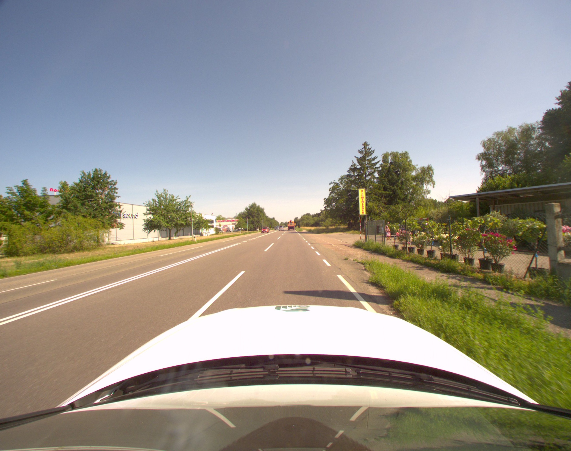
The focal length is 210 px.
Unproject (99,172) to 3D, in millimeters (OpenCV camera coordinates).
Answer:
(-21085, -5640, 23750)

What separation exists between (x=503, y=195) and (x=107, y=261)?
26396 millimetres

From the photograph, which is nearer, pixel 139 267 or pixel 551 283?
pixel 551 283

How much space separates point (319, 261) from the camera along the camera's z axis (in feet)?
29.6

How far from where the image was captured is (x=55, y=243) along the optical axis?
1617cm

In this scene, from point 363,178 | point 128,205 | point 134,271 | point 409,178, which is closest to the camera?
point 134,271

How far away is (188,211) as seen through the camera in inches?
1461

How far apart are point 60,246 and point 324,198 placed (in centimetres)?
4114

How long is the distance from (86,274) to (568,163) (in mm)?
31986

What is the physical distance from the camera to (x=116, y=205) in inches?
936

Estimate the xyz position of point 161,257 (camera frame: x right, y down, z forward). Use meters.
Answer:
(-7.23, 1.88, 12.08)

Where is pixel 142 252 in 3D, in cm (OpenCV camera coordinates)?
(-1125, 214, 1639)

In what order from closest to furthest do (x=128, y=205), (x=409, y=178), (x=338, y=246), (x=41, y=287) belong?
(x=41, y=287) → (x=338, y=246) → (x=409, y=178) → (x=128, y=205)

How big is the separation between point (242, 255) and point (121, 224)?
73.8 ft

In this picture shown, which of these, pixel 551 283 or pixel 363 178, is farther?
pixel 363 178

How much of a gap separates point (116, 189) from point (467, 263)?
104 ft

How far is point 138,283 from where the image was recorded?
590 cm

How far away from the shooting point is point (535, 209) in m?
14.7

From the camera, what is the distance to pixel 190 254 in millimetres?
12593

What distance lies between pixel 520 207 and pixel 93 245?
32.5m

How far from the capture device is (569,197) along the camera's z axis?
13.3 metres

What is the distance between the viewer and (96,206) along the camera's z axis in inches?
880

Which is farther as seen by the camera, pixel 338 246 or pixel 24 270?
pixel 338 246
